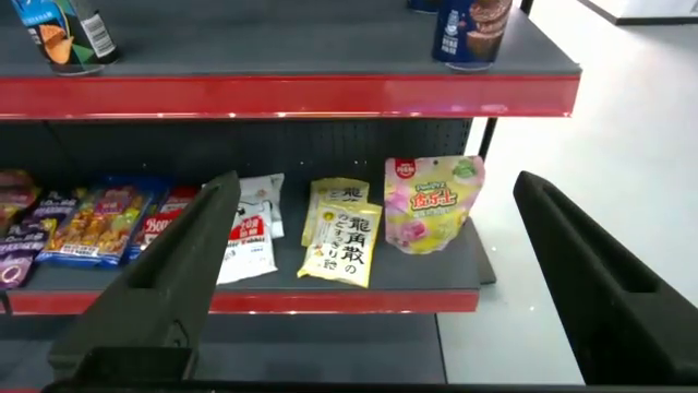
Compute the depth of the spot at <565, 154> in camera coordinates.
Roughly 72.6 in from the viewpoint.
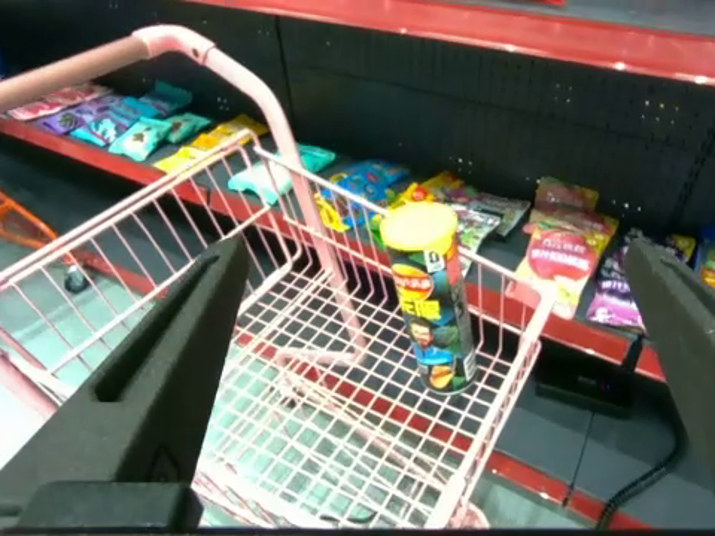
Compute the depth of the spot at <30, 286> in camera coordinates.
Roughly 64.5 in from the viewpoint.
